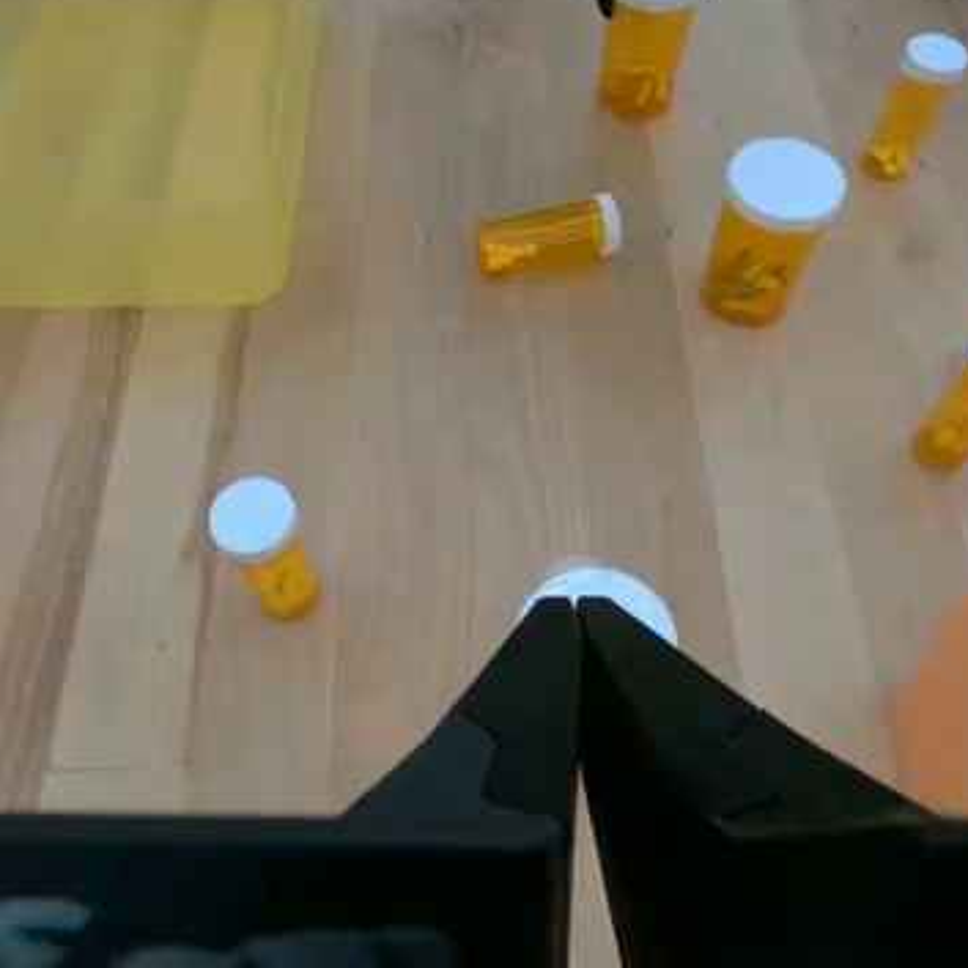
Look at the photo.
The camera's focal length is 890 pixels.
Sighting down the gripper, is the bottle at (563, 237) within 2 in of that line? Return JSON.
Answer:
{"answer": true}
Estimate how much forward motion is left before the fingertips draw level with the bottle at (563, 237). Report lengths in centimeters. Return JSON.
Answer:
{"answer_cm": 30.5}
